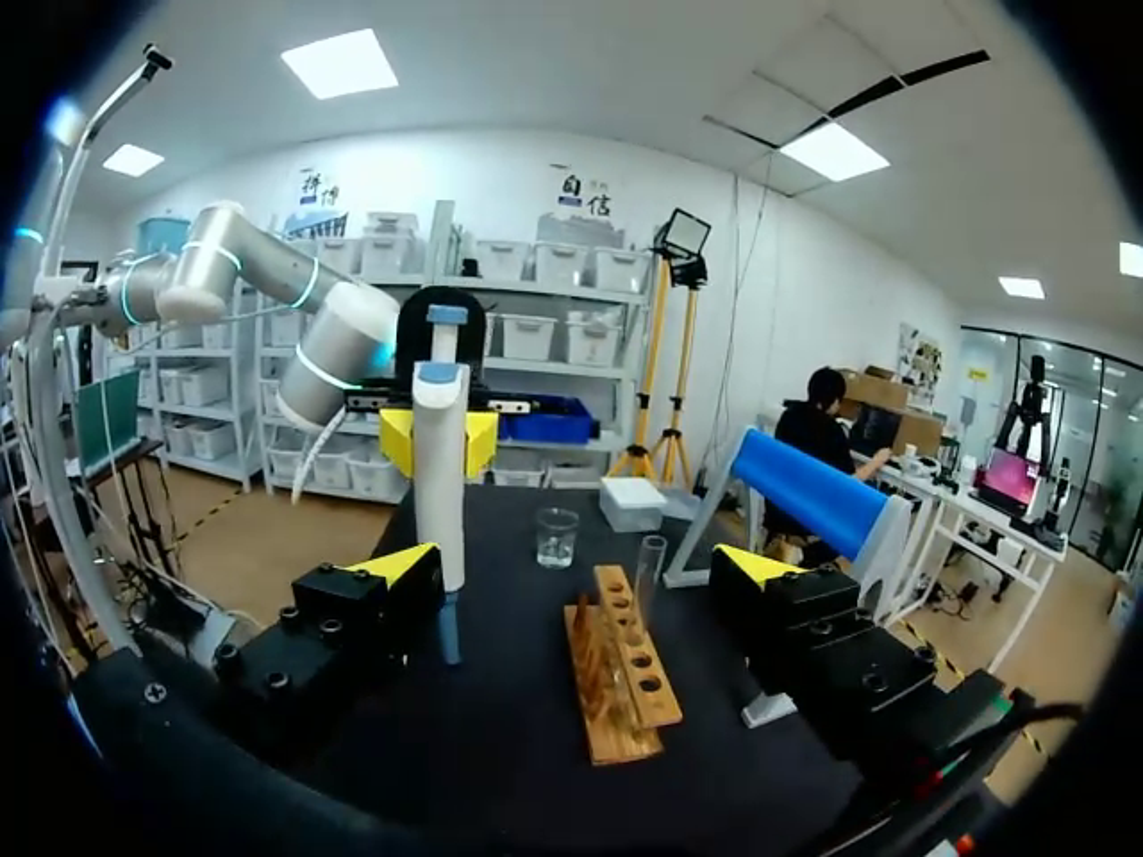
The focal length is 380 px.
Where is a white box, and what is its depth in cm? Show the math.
Pixel: (525, 331)
Edges: (504, 337), (552, 337)
Apparent size = 552 − 504 = 48 px
Physical size ≈ 25.3 cm
Depth = focal length × physical size ÷ apparent size = 380 × 25.3 ÷ 48 = 200.3 cm
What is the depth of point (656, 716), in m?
0.231
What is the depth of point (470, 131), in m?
2.019
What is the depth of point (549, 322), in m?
1.909
